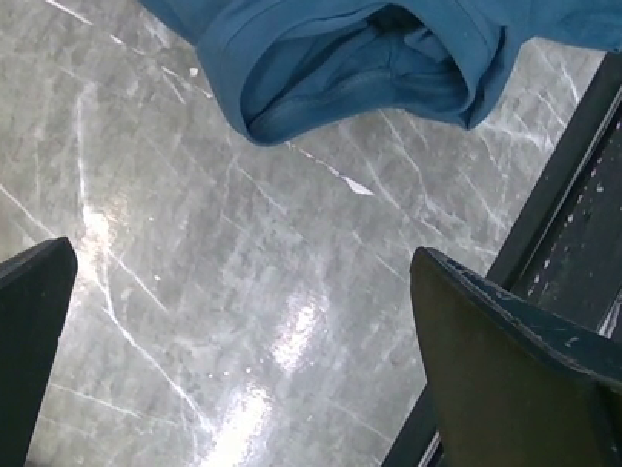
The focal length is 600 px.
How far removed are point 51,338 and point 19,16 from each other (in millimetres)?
328

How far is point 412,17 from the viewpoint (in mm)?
356

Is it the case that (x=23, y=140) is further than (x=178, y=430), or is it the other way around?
(x=178, y=430)

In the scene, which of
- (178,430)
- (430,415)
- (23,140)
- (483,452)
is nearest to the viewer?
(483,452)

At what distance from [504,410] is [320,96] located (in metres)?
0.308

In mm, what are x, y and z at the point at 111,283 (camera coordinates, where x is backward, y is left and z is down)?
(-399, 135, 34)

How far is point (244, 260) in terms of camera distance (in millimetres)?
416

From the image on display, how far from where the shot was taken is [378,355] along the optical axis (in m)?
0.438

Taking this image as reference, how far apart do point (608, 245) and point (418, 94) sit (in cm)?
18.9

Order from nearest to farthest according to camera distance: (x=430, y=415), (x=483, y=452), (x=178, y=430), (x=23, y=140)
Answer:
(x=483, y=452), (x=23, y=140), (x=178, y=430), (x=430, y=415)

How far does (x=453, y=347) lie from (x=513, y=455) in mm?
28

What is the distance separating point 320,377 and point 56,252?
0.317 meters

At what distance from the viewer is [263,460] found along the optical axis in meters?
0.426

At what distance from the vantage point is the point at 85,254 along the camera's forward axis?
0.395m

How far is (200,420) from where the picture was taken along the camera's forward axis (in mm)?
416

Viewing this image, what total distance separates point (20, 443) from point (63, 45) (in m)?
0.333

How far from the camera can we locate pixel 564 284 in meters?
0.461

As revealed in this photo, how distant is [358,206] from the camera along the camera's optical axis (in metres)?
0.430

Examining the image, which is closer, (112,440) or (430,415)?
(112,440)

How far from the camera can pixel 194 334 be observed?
1.352 ft

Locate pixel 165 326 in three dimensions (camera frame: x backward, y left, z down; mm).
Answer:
(-408, 99, 63)

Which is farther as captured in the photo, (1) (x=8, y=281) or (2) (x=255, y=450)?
(2) (x=255, y=450)

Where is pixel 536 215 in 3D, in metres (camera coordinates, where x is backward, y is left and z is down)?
(-0.460, -0.167, -0.014)
